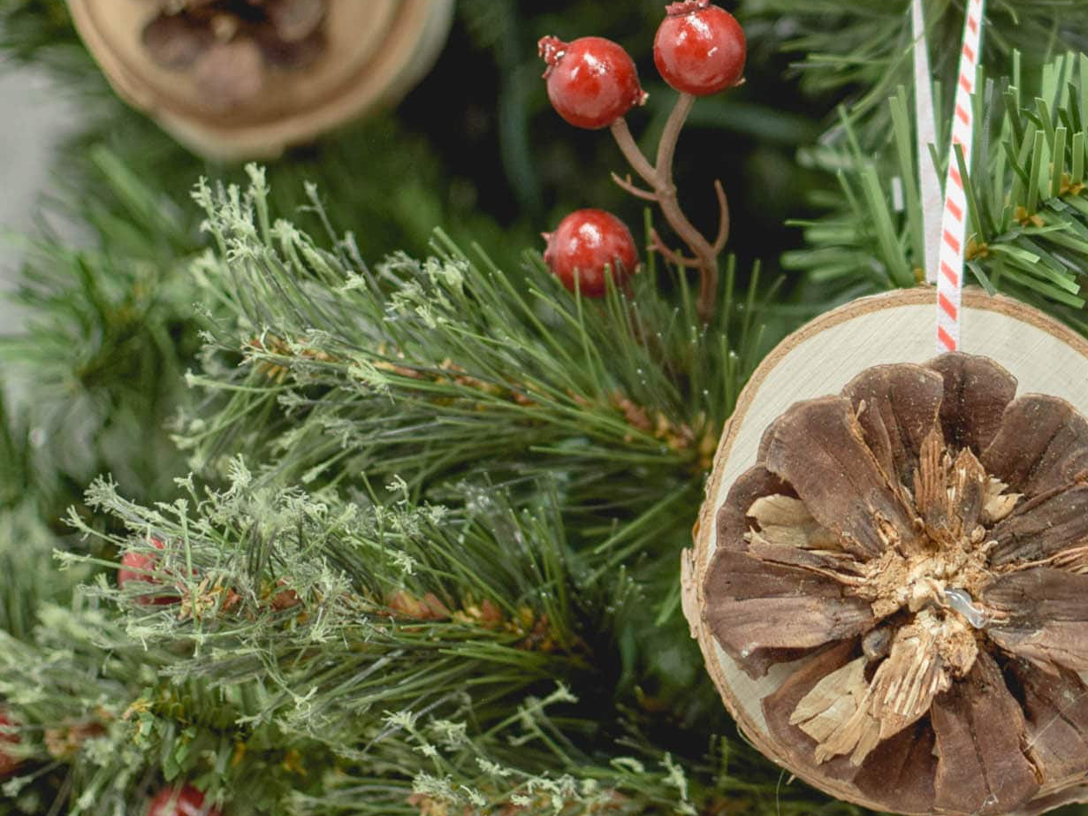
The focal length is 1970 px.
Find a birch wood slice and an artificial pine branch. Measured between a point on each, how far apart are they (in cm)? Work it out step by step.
Birch wood slice: at (1031, 372), depth: about 29.1 cm
Artificial pine branch: at (452, 365), depth: about 30.3 cm
Gap across the image: about 8.7 cm
Depth gap = 30.3 - 29.1 = 1.2 cm
Distance = sqrt(gap across the image^2 + depth gap^2) = sqrt(8.7^2 + 1.2^2) = 8.8 cm
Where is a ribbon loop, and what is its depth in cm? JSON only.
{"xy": [968, 75], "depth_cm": 29.4}
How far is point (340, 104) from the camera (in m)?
0.376
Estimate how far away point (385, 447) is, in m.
0.317
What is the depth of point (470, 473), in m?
0.319
